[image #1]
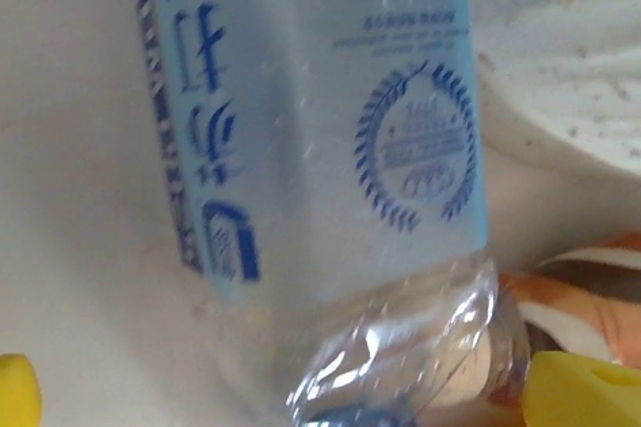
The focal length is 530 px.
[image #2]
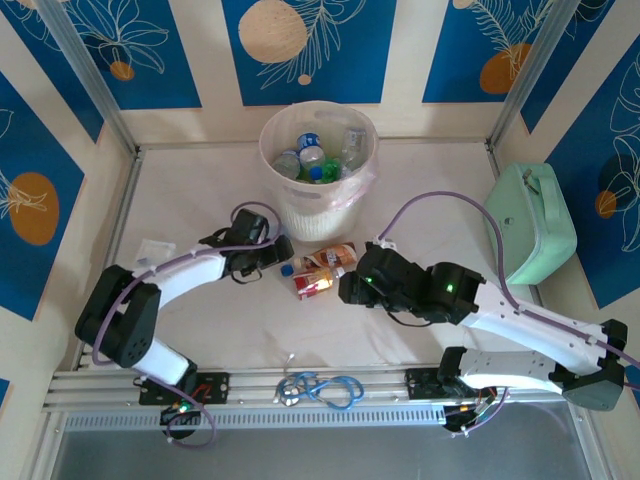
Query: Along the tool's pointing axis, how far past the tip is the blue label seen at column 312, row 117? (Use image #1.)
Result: roughly 0.8 cm
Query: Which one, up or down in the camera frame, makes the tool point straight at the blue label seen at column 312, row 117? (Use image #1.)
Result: up
